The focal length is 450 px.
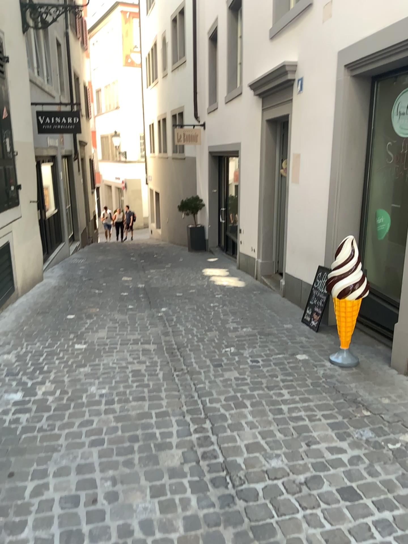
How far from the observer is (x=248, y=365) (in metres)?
3.43

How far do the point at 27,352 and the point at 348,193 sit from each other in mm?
3094

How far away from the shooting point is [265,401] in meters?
2.80

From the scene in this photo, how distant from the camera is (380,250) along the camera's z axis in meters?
4.18

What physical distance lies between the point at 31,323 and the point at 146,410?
2368mm

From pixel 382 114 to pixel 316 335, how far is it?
2068 mm

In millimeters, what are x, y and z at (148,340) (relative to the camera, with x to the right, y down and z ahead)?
(-509, 632, 4113)

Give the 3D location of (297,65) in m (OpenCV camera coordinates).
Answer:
(1.00, -2.20, 4.87)

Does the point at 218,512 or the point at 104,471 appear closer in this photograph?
the point at 218,512

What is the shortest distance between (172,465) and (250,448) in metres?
0.41

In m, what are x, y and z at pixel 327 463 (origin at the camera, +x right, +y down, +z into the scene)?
(0.59, 0.92, 2.17)

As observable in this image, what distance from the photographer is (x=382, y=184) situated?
13.7 feet

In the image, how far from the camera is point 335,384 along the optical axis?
9.87 feet

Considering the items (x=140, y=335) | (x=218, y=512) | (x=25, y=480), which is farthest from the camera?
(x=140, y=335)

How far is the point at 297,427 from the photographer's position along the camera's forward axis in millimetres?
2490

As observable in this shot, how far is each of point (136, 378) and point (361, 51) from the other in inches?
119

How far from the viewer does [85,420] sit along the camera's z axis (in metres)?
2.61

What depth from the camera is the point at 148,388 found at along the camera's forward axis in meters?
3.04

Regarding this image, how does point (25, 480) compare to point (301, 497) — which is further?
point (25, 480)

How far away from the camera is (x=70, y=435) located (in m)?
2.45

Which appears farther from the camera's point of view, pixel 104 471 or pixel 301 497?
pixel 104 471

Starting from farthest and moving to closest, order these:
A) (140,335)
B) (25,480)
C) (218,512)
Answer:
(140,335) > (25,480) > (218,512)

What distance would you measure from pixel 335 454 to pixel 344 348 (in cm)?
131
